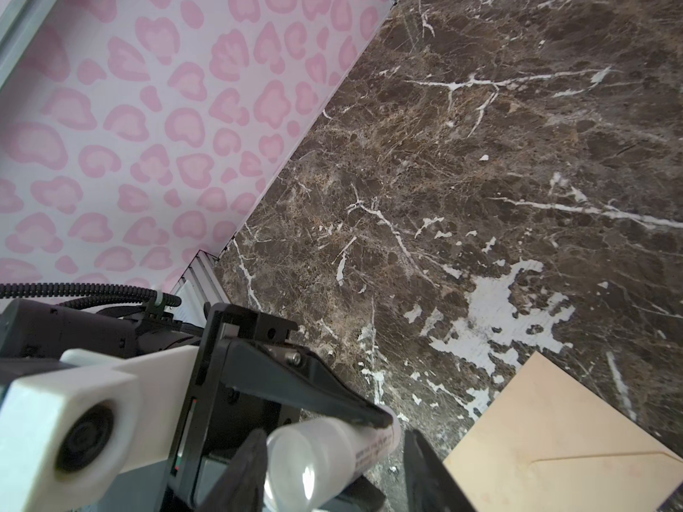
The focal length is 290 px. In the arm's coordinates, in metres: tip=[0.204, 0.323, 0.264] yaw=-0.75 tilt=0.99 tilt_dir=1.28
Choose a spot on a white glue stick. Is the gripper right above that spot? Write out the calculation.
White glue stick: at (321, 450)
Going straight down, the gripper lands at: (376, 411)
Gap right in the image ≈ -0.009 m
Gap up in the image ≈ -0.010 m
Image right, in the arm's axes = (cos(yaw), sin(yaw)) = (cos(-0.75), sin(-0.75)) = (0.732, -0.682)
Image up, in the arm's axes = (-sin(yaw), cos(yaw)) = (0.682, 0.732)
Move = gap right × image right + gap up × image up = -0.009 × (0.732, -0.682) + (-0.010) × (0.682, 0.732) = (-0.013, -0.001) m
Target = tip + move = (0.204, 0.323) + (-0.013, -0.001) = (0.191, 0.322) m
Length of the move = √((-0.013)² + (-0.001)²) = 0.013 m
Lined up (within 0.02 m)? 0.013 < 0.02, so yes
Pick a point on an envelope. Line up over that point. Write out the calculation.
Envelope: at (551, 452)
Going straight down, the gripper lands at: (376, 411)
Gap right in the image ≈ 0.059 m
Gap up in the image ≈ -0.044 m
Image right, in the arm's axes = (cos(yaw), sin(yaw)) = (cos(-0.75), sin(-0.75)) = (0.732, -0.682)
Image up, in the arm's axes = (-sin(yaw), cos(yaw)) = (0.682, 0.732)
Move = gap right × image right + gap up × image up = 0.059 × (0.732, -0.682) + (-0.044) × (0.682, 0.732) = (0.013, -0.072) m
Target = tip + move = (0.204, 0.323) + (0.013, -0.072) = (0.217, 0.251) m
Length of the move = √(0.013² + (-0.072)²) = 0.073 m
Already lined up (within 0.02 m)? 0.073 ≥ 0.02, so no
